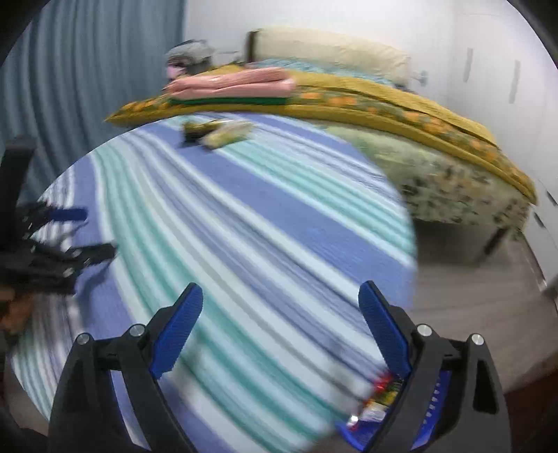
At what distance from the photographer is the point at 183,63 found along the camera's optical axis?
1537 millimetres

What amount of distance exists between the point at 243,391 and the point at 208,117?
53.2 cm

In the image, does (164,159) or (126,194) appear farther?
(164,159)

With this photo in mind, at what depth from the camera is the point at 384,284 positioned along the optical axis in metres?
0.165

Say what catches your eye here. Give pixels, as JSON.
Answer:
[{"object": "curtain", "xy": [87, 70]}, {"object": "blue basket", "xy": [366, 426]}]

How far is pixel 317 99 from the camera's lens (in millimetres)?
484

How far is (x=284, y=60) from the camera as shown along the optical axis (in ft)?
5.304

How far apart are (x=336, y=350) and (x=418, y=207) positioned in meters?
0.651

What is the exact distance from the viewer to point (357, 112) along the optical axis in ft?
1.566

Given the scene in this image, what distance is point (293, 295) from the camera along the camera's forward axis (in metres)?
0.157

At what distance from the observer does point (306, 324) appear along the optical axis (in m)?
0.141

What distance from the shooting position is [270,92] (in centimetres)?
44.7

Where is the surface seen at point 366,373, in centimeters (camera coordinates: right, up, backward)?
(6.0, -9.8, -11.4)

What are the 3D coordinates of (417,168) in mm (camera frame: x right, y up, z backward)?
(402, 180, -508)

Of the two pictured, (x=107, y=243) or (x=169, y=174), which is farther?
(x=169, y=174)

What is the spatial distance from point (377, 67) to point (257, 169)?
2.308m

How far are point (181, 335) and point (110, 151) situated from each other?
47.8 cm

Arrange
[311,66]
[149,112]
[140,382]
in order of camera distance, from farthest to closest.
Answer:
[311,66] → [149,112] → [140,382]
